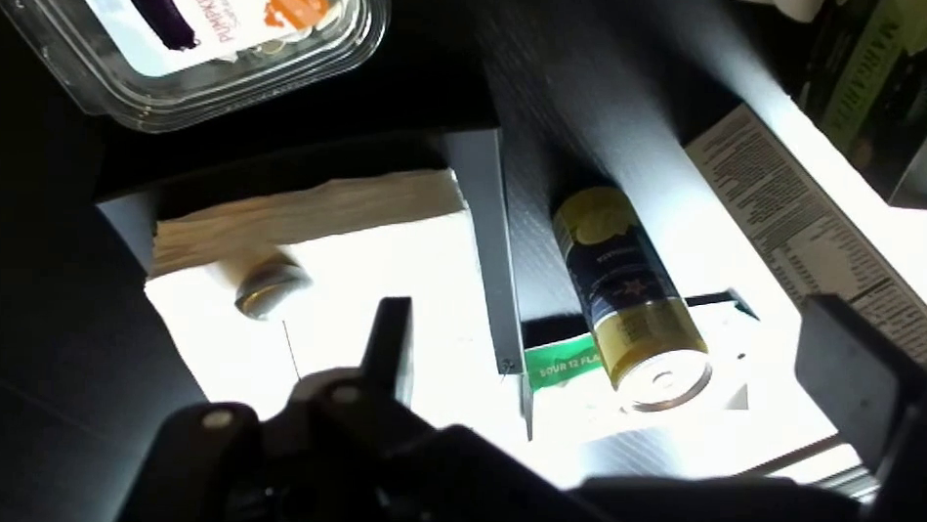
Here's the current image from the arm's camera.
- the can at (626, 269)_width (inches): 2.1
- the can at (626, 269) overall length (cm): 14.6
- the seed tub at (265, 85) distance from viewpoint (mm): 318
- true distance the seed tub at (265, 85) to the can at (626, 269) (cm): 22.0
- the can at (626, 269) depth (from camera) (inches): 16.2
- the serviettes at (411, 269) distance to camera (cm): 37.1
